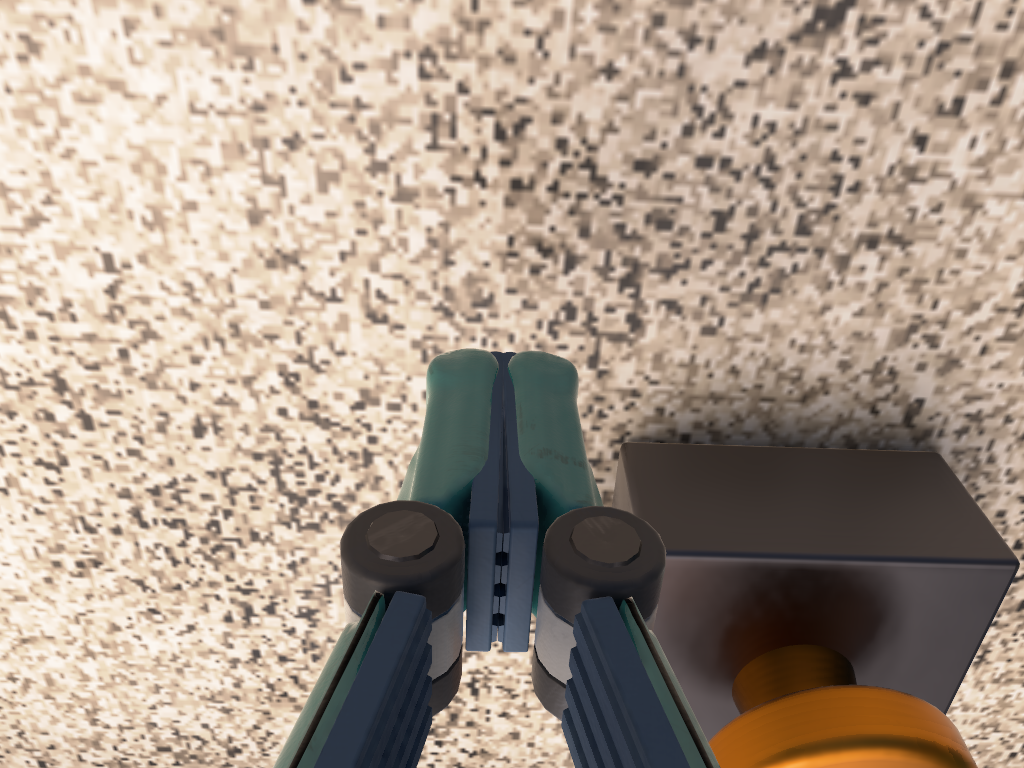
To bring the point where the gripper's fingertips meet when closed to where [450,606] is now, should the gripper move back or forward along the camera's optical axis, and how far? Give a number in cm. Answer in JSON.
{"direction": "back", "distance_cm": 3.6}

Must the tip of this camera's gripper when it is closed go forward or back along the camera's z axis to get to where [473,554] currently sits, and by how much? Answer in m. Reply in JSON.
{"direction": "back", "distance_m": 0.029}

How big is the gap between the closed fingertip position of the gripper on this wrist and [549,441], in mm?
20

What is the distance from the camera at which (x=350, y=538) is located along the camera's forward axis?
99 mm

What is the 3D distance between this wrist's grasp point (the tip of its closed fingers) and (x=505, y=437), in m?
0.015

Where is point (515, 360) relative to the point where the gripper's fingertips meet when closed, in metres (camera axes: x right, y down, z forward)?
(0.002, -0.016, 0.000)

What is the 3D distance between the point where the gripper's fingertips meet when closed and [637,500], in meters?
0.059

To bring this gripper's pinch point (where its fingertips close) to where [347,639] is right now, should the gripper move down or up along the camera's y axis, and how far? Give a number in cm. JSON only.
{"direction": "down", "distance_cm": 1.8}

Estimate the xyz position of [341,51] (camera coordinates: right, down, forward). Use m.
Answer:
(-0.032, -0.062, 0.157)

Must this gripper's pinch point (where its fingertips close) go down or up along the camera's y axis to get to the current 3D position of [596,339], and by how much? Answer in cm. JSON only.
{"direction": "up", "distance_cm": 2.2}

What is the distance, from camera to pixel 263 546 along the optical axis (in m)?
0.222

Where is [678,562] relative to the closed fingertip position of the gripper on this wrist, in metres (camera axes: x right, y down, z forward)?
(0.036, 0.025, 0.036)

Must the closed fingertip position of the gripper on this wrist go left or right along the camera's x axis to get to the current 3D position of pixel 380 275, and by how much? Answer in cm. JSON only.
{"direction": "left", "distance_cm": 2.7}

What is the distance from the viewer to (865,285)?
0.601ft

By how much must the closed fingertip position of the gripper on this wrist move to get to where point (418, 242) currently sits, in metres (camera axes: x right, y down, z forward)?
(-0.018, -0.042, 0.041)

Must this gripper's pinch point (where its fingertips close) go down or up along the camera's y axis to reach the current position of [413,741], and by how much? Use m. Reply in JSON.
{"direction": "down", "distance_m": 0.029}

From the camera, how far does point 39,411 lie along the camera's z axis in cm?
19.9

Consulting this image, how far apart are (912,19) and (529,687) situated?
7.86 inches

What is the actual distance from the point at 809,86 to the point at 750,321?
5.1cm

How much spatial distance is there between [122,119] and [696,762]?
0.153 meters
